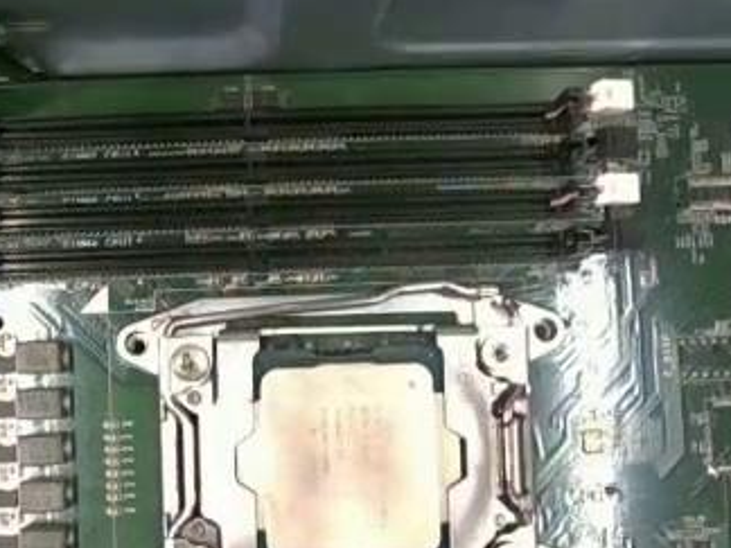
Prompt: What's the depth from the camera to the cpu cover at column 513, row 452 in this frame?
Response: approx. 202 mm

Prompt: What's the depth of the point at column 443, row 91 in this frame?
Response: approx. 215 mm

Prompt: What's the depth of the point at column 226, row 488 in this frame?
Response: approx. 192 mm

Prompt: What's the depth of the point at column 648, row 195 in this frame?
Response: approx. 222 mm

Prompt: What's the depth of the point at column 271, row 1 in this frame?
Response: approx. 184 mm

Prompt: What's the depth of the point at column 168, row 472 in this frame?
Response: approx. 193 mm

